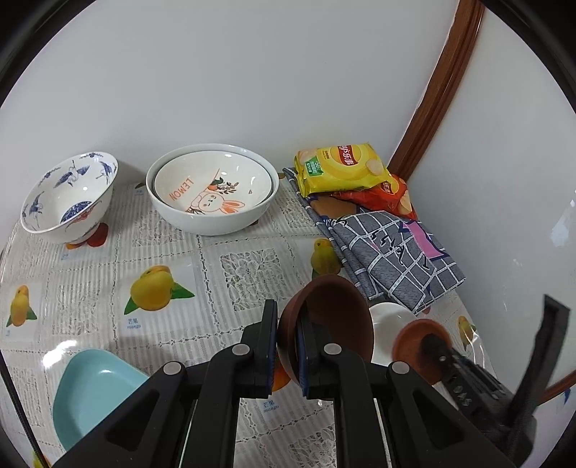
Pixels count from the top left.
The surface at (262, 127) is how far from the camera?
Options: 20cm | 67cm | 11cm | 37cm
37cm
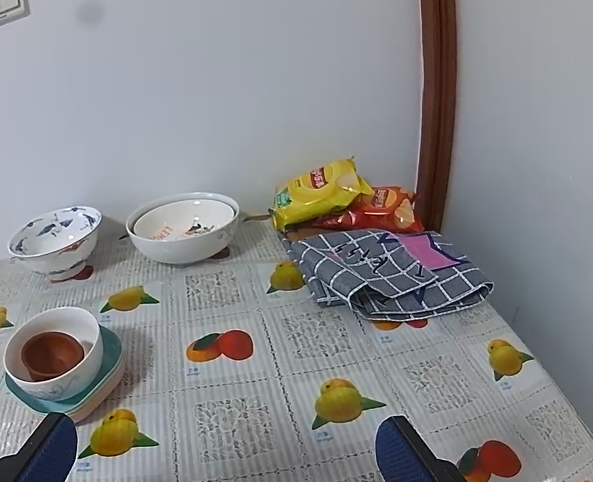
The surface at (64, 274) is how far from the camera?
Options: 57cm | 39cm
57cm
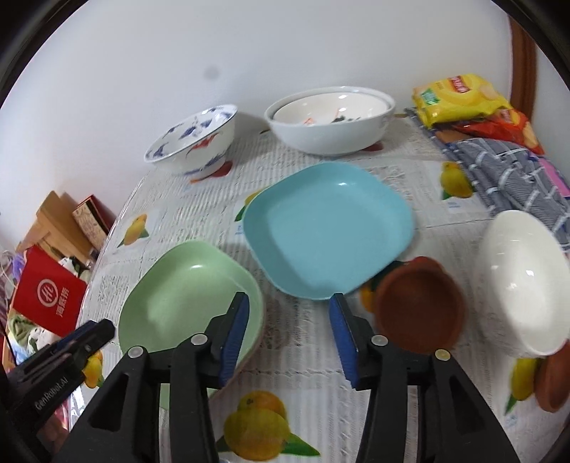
The surface at (430, 157) is how far from the camera?
Options: 13cm | 6cm | 25cm | 3cm
25cm
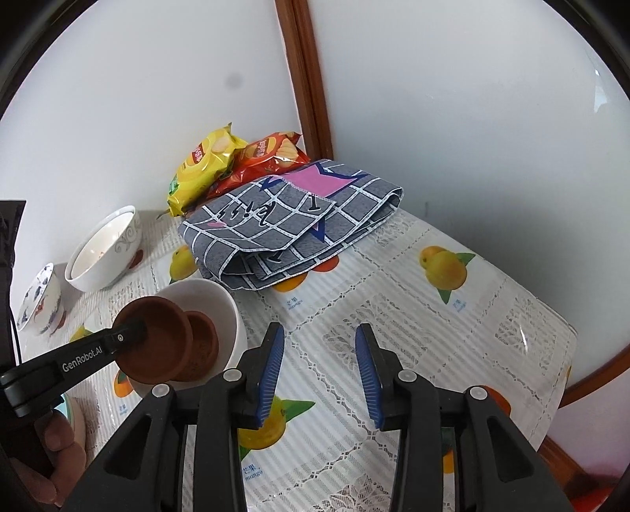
The surface at (154, 347) is how far from the camera?
Options: 15cm | 25cm
15cm
